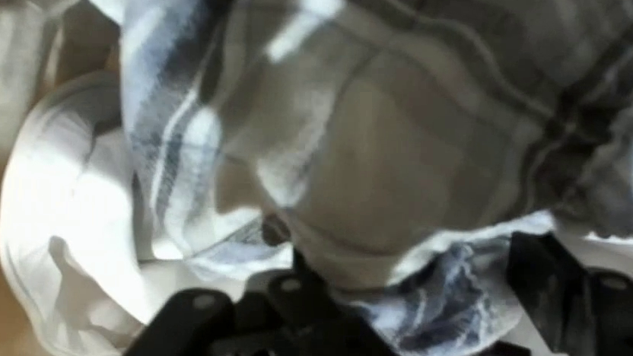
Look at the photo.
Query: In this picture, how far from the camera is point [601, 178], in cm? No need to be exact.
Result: 13 cm
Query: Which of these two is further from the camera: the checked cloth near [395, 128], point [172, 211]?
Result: point [172, 211]
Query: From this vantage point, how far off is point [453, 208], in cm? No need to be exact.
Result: 13 cm
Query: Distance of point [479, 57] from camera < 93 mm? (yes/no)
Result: no
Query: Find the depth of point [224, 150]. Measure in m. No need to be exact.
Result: 0.14 m
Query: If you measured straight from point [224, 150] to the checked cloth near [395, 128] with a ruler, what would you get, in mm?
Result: 45 mm
